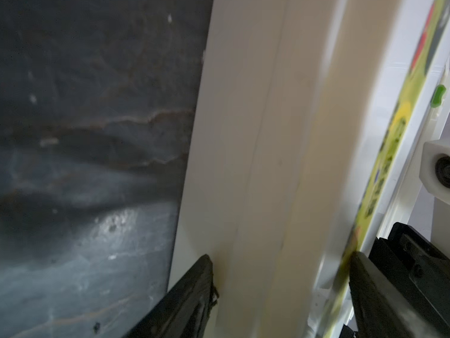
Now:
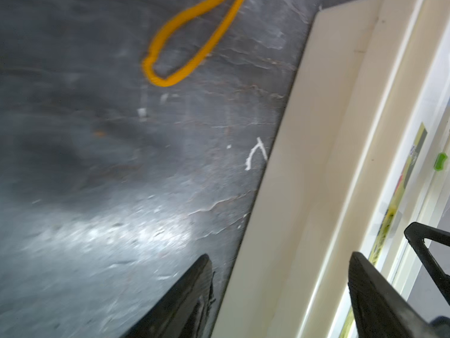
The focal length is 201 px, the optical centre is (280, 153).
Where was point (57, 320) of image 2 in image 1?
out of view
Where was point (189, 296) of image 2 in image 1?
on the gripper
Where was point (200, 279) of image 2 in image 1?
on the gripper
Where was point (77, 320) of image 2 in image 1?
out of view
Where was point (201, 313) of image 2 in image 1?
on the gripper
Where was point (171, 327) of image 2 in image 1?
on the gripper
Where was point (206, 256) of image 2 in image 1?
on the gripper
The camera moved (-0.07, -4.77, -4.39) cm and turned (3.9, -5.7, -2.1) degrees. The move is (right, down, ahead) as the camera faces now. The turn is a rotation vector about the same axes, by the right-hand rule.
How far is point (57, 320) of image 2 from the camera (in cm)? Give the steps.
Same point in image 1: out of view, so can't triangulate
Depth by eye ≈ 10.1 cm
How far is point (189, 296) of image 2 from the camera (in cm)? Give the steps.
Same point in image 1: it moves with the camera, so can't triangulate
Depth by eye ≈ 7.2 cm
